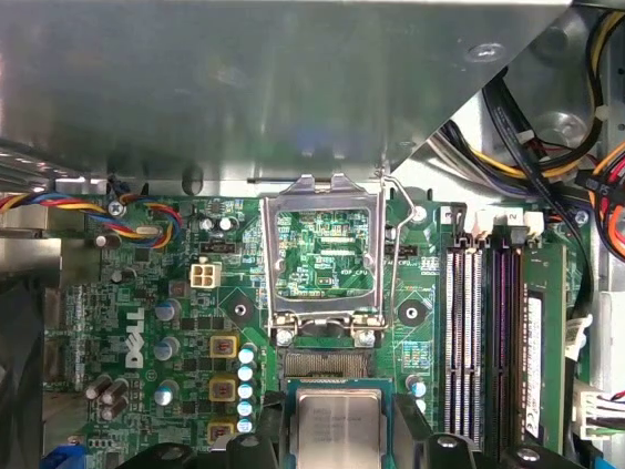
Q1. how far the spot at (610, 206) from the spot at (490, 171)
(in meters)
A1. 0.045 meters

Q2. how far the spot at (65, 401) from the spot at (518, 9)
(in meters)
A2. 0.202 meters

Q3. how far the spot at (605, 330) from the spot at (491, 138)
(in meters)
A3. 0.104 meters

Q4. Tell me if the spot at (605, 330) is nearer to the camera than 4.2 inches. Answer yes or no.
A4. no

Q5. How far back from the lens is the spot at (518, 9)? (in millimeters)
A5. 54 millimeters

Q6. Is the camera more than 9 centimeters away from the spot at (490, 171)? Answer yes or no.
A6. yes

